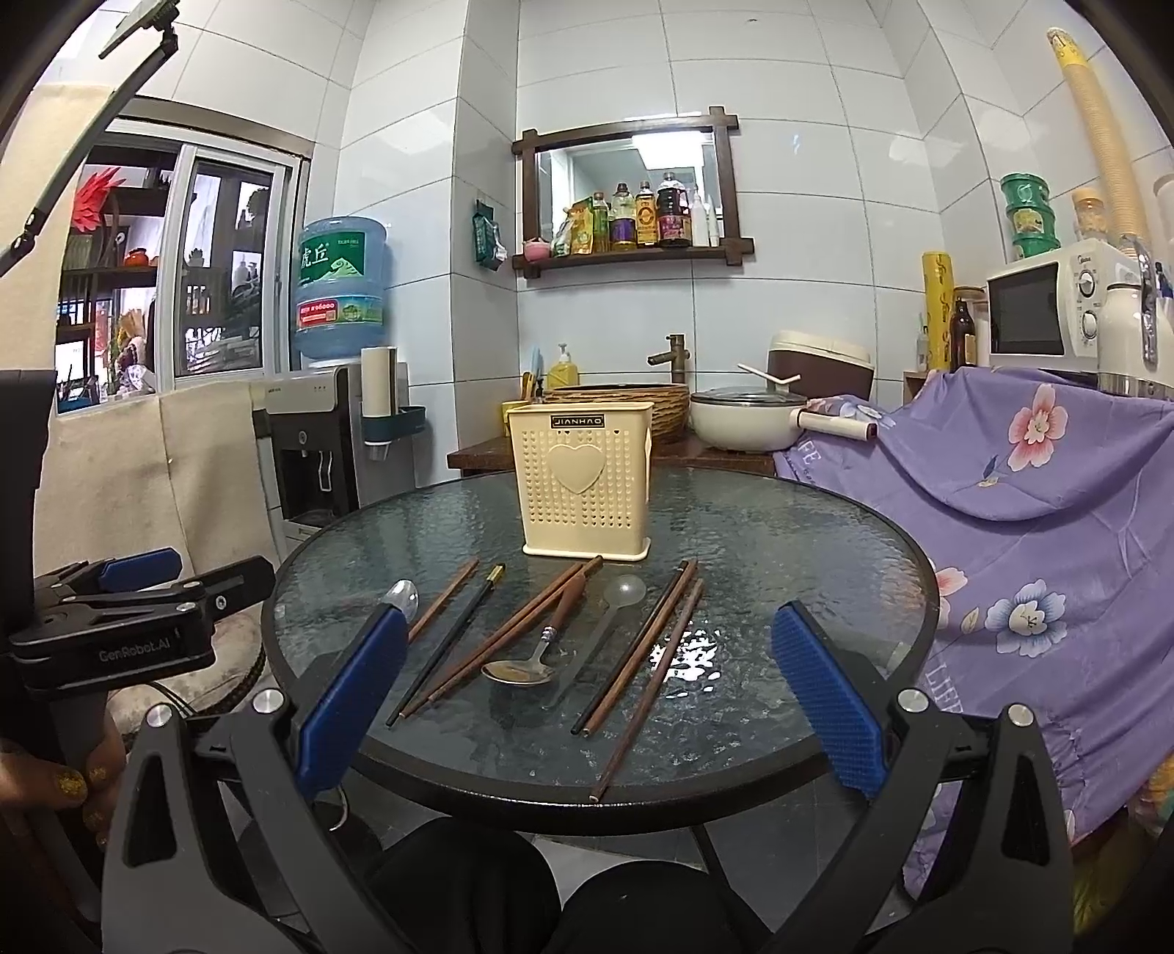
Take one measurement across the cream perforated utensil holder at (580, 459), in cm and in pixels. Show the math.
Real size ≈ 13.4 cm
Edge pixels: (517, 481), (648, 481)
Size in pixels = 648 - 517 = 131 px
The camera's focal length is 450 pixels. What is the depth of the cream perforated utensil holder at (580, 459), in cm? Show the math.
Distance from the camera = focal length * real size / size in pixels = 450 * 13.4 / 131 = 46.0 cm
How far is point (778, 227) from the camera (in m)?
1.172
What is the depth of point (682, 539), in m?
0.508
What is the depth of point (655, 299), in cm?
134.1
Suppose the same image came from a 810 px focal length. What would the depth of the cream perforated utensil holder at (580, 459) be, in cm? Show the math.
Distance from the camera = focal length * real size / size in pixels = 810 * 13.4 / 131 = 82.9 cm
